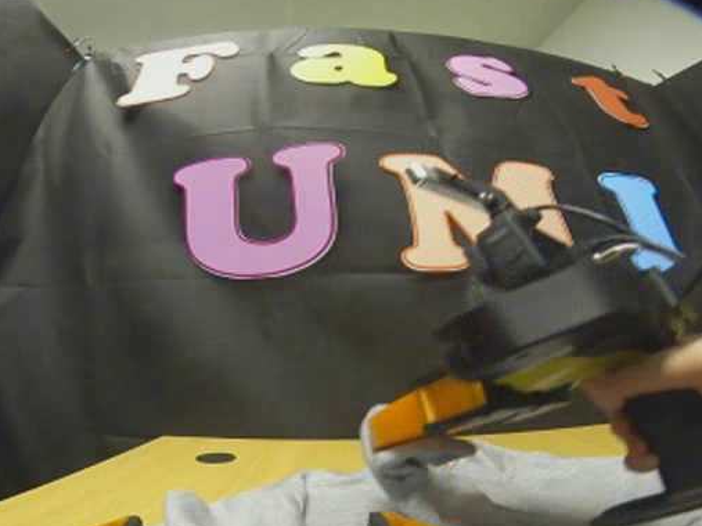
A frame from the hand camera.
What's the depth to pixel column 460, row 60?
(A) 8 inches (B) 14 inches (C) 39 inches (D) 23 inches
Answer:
C
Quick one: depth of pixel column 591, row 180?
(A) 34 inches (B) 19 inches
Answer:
A
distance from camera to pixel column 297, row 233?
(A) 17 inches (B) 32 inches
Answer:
B
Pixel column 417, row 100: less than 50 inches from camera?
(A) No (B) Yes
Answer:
B
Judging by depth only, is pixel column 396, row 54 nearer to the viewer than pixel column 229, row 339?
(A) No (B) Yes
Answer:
A
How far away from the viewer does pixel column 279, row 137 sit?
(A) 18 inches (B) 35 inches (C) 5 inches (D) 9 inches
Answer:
B
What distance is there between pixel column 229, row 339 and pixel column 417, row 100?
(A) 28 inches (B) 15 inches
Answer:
A
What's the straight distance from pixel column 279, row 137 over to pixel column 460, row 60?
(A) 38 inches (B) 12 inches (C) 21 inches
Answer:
C
